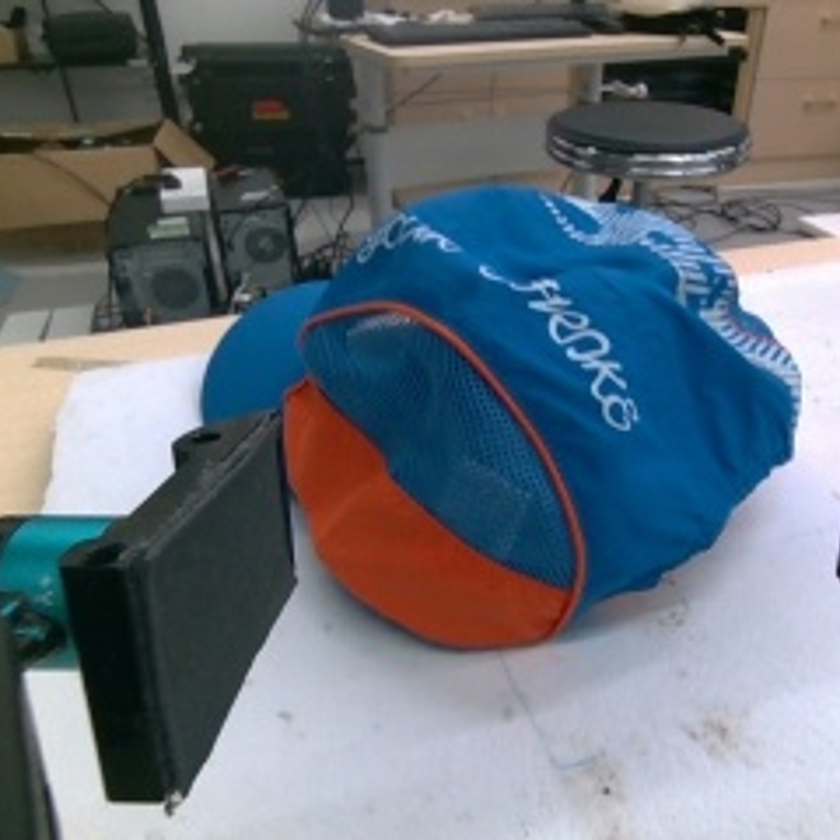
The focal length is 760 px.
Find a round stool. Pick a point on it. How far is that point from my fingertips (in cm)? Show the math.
Where the fingertips would meet: at (558, 470), depth ≈ 11.4 cm
Round stool: at (645, 141), depth ≈ 109.1 cm
Ahead = object depth - fingertip depth = 109.1 - 11.4 = 97.7 cm
Right of the fingertips ≈ 20.8 cm
Down from the fingertips ≈ -40.8 cm
Total distance = sqrt(ahead^2 + right^2 + down^2) = sqrt(97.7^2 + 20.8^2 + (-40.8)^2) = 107.9 cm
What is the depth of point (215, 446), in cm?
9.1
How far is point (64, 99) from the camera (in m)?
2.556
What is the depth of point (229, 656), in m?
0.084
